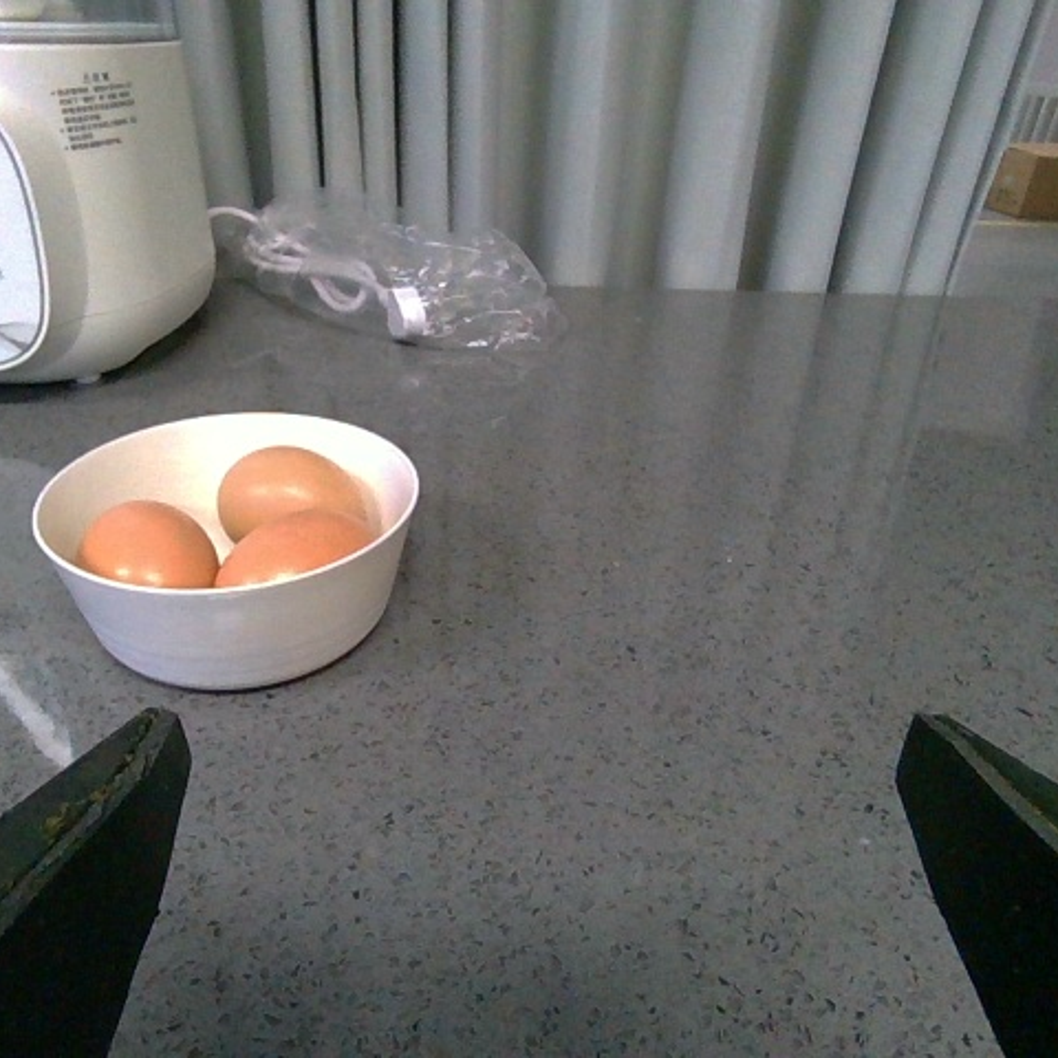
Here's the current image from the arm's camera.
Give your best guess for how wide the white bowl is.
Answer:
10.2 cm
